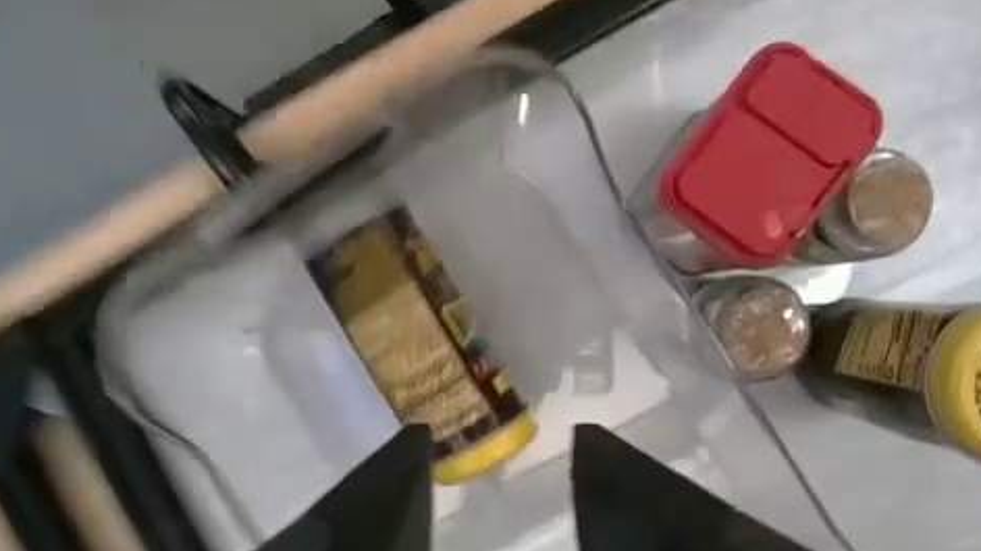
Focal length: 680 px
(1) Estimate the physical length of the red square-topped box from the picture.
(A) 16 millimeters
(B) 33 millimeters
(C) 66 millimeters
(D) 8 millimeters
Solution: (C) 66 millimeters
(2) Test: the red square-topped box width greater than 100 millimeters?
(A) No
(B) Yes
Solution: (A) No
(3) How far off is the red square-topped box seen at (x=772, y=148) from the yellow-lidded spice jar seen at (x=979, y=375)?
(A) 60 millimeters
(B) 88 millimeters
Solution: (B) 88 millimeters
